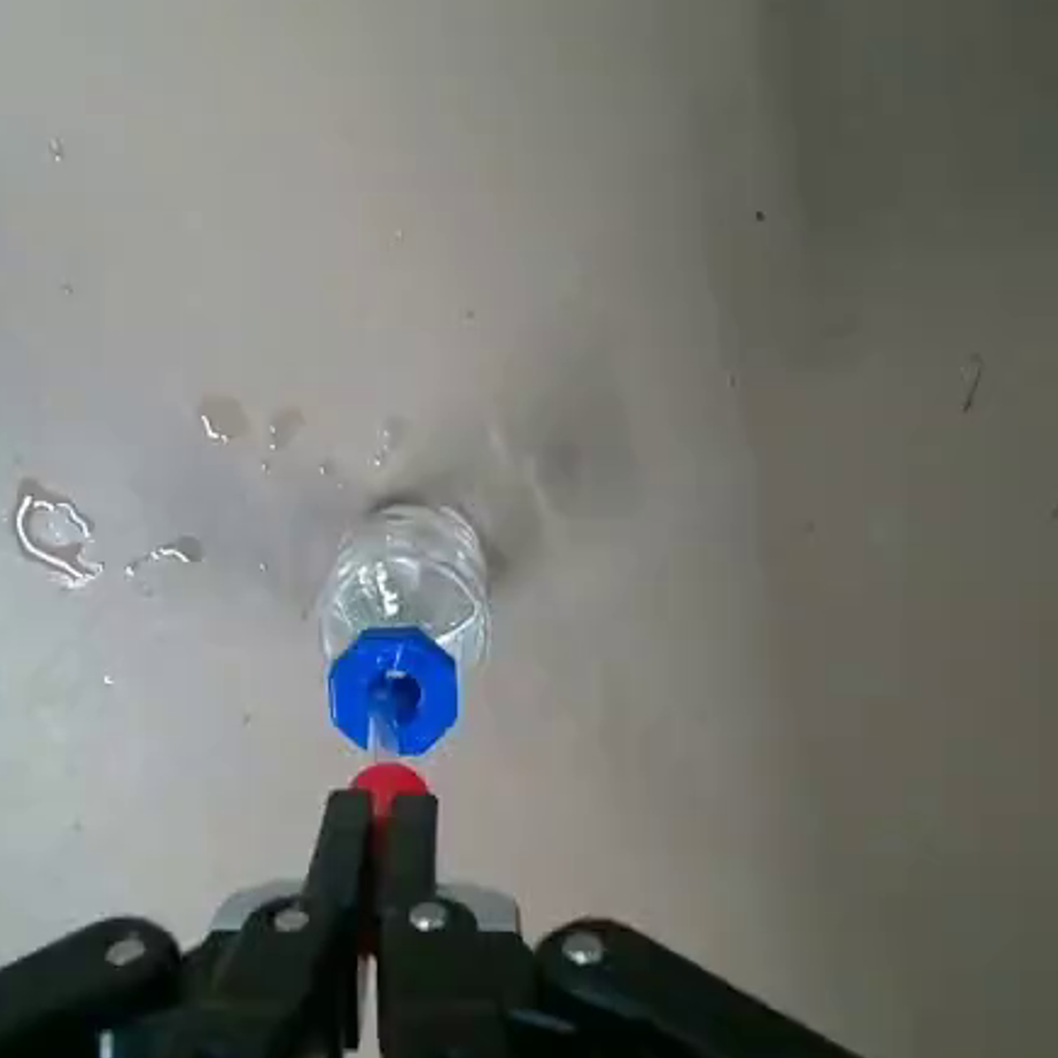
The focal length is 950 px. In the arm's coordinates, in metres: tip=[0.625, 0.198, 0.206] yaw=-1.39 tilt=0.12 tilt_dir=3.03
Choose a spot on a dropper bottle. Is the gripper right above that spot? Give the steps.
Dropper bottle: pixel (400, 616)
Spot straight below the gripper: (425, 595)
Offset right in the image ≈ -0.007 m
Offset up in the image ≈ -0.004 m
Image right, in the arm's axes = (cos(yaw), sin(yaw)) = (cos(-1.39), sin(-1.39)) = (0.180, -0.984)
Image up, in the arm's axes = (-sin(yaw), cos(yaw)) = (0.984, 0.180)
Move = offset right * image right + offset up * image up = -0.007 * (0.180, -0.984) + (-0.004) * (0.984, 0.180) = (-0.005, 0.006) m
Goal = tip + move = (0.625, 0.198) + (-0.005, 0.006) = (0.620, 0.204) m
Distance to move = sqrt((-0.005)^2 + 0.006^2) = 0.008 m
Lined up (within 0.02 m)? 0.008 < 0.02, so yes
